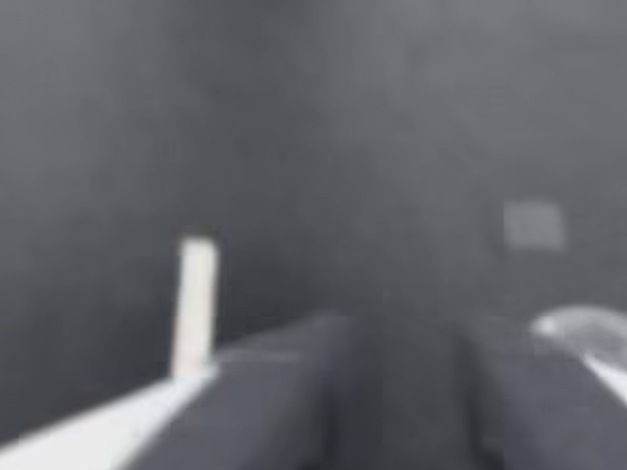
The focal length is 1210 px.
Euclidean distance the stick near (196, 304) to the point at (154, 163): 0.057 m.
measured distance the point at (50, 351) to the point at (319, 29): 0.156 m.
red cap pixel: Not in this picture.
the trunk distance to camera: Trunk not found.
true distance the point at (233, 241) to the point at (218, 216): 0.011 m.
